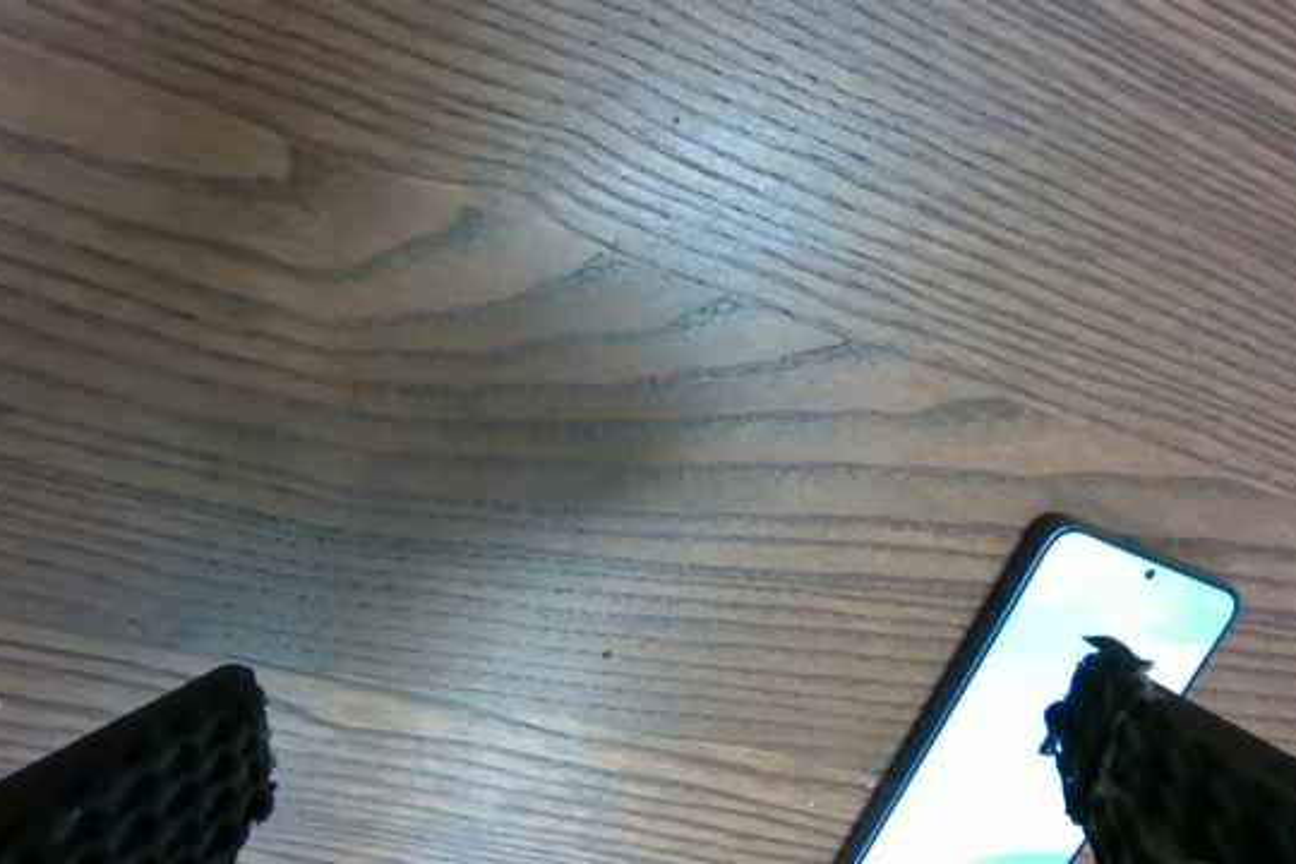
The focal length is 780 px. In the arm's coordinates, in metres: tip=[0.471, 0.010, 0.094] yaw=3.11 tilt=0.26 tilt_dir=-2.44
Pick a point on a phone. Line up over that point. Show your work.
Phone: at (968, 807)
Going straight down, the gripper lands at: (562, 456)
Gap right in the picture ≈ 0.124 m
Gap up in the picture ≈ -0.119 m
Picture right, in the arm's axes = (cos(yaw), sin(yaw)) = (cos(3.11), sin(3.11)) = (-1.000, 0.032)
Picture up, in the arm's axes = (-sin(yaw), cos(yaw)) = (-0.032, -1.000)
Move = gap right × picture right + gap up × picture up = 0.124 × (-1.000, 0.032) + (-0.119) × (-0.032, -1.000) = (-0.120, 0.123) m
Target = tip + move = (0.471, 0.010) + (-0.120, 0.123) = (0.351, 0.133) m
Distance to move = √((-0.120)² + 0.123²) = 0.172 m
Already lined up (within 0.02 m)? 0.172 ≥ 0.02, so no
